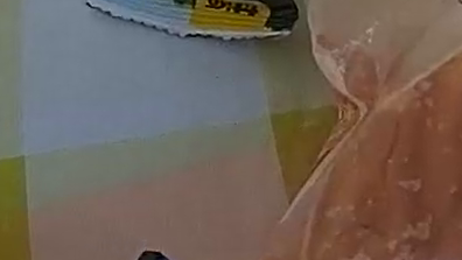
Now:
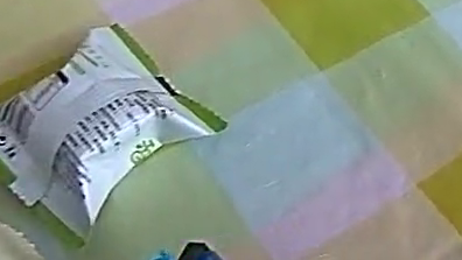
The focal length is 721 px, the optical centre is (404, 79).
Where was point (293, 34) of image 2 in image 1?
out of view
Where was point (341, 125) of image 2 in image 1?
out of view
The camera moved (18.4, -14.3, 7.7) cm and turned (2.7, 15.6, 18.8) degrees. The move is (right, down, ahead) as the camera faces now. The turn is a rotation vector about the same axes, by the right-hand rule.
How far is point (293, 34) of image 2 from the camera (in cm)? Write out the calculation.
Match in image 1: out of view, so can't triangulate
Depth ≈ 27.4 cm
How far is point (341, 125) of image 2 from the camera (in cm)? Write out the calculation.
Match in image 1: out of view, so can't triangulate
Depth ≈ 25.5 cm
